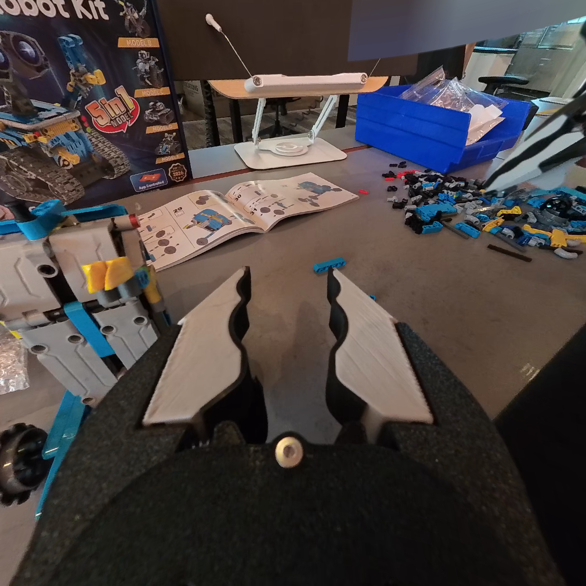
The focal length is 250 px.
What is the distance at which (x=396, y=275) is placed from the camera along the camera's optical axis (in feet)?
0.92

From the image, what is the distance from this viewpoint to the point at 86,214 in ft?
0.44

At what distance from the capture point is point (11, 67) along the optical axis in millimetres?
248

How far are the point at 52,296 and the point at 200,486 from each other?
127mm

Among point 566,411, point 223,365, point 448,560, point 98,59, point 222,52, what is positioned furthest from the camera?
point 222,52

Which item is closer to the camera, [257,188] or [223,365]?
[223,365]

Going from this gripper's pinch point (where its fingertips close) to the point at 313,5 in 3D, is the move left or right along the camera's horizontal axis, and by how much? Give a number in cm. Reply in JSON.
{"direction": "right", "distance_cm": 3.2}

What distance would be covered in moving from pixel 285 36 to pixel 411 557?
1.795 feet

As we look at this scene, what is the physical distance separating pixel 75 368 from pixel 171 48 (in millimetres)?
429

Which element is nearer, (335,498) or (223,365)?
(335,498)

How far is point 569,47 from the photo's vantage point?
13.508ft

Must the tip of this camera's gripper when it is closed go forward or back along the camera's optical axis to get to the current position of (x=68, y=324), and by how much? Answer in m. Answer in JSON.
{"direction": "back", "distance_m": 0.025}

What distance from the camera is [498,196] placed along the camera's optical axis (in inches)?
16.11

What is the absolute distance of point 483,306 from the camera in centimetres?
25.1

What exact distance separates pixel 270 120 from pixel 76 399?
3441 mm

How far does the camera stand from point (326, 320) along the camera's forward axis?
234 millimetres

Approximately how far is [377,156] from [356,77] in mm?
173

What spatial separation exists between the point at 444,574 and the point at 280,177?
1.644 feet

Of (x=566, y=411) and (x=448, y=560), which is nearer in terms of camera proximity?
(x=448, y=560)

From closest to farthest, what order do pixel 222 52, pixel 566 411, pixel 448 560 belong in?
pixel 448 560 → pixel 566 411 → pixel 222 52

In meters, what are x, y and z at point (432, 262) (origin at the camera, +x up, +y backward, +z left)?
(0.038, -0.299, -0.170)

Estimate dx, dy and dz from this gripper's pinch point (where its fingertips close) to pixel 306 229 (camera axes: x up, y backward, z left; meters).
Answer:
(0.073, -0.189, -0.019)

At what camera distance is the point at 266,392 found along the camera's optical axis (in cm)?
18.6

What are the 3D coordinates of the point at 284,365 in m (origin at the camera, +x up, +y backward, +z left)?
(-0.060, -0.201, 0.007)

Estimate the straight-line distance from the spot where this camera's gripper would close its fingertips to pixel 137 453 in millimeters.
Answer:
115

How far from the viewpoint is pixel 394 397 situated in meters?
0.07

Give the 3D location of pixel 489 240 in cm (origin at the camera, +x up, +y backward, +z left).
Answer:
(7.2, -33.5, -26.7)
